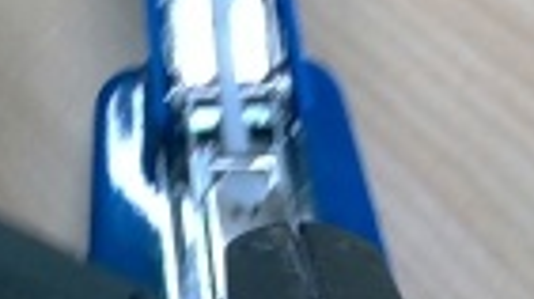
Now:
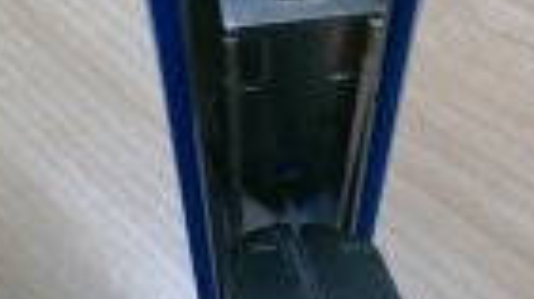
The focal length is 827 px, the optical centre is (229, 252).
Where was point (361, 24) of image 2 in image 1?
moved
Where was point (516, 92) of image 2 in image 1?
out of view
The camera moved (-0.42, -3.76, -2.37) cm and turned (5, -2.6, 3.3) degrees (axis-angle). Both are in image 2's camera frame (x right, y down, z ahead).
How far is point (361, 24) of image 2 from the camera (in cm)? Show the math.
Same point in image 1: it moved, so can't triangulate
Depth by eye ≈ 8.1 cm
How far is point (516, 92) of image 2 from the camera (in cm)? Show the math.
Same point in image 1: out of view, so can't triangulate
Depth by eye ≈ 23.5 cm
